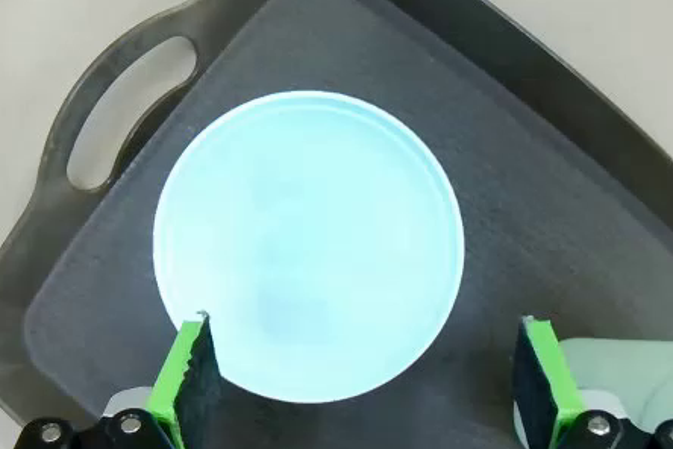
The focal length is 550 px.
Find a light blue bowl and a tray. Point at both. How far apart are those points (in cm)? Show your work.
Light blue bowl: at (309, 223), depth ≈ 19.8 cm
Tray: at (591, 237), depth ≈ 26.6 cm
Difference in the image plane ≈ 13.8 cm
Depth difference = 26.6 - 19.8 = 6.8 cm
Distance = sqrt(difference in the image plane^2 + depth difference^2) = sqrt(13.8^2 + 6.8^2) = 15.4 cm
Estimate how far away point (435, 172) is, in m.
0.20
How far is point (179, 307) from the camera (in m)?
0.18
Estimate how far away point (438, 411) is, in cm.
24.1
